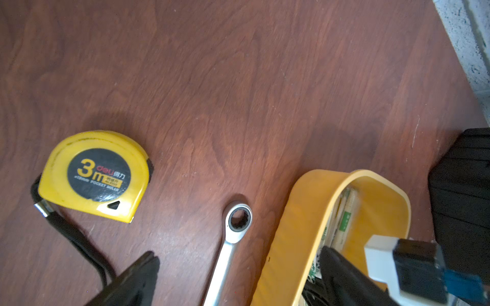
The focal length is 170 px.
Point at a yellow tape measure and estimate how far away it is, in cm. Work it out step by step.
Position in the image: (97, 171)
Edge pixels: (85, 212), (110, 131)
Apparent size = sqrt((110 - 85)^2 + (212 - 131)^2) = 85 px
True size: about 5.4 cm
Depth = focal length * true size / apparent size = 170 * 5.4 / 85 = 10.8 cm
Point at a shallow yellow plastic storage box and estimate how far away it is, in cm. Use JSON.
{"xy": [383, 215], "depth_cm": 23.8}
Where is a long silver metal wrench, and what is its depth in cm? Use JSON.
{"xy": [235, 227], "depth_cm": 18.2}
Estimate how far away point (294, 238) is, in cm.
18.0
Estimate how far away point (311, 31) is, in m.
0.200
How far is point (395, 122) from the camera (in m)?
0.292
